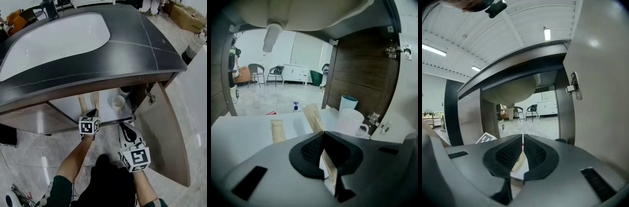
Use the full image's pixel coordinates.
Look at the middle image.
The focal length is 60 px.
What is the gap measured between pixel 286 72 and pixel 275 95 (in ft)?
4.605

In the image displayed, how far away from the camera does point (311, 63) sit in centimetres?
282.4

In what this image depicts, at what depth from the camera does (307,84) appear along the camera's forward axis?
2.888 m

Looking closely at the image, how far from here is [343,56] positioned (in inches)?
12.09

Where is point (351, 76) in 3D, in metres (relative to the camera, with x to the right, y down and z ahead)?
(0.200, -0.151, 0.279)

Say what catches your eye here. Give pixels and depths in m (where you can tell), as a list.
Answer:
- teal cup [348,103]: 0.242 m
- drain pipe [271,36]

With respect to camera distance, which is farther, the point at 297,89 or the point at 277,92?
the point at 297,89

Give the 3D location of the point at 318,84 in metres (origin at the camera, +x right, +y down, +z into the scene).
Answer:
(0.167, -0.887, 2.727)

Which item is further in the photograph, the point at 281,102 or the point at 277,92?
the point at 277,92

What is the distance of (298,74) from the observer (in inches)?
90.22

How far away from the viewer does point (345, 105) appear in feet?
0.841

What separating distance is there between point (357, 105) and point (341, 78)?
0.193 meters

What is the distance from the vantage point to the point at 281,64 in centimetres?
222.0

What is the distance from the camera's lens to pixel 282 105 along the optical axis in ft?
2.794

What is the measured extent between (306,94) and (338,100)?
3.581 ft

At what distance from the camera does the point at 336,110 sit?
0.382m

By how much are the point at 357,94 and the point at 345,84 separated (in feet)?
0.329

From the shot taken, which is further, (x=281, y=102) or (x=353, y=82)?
(x=281, y=102)
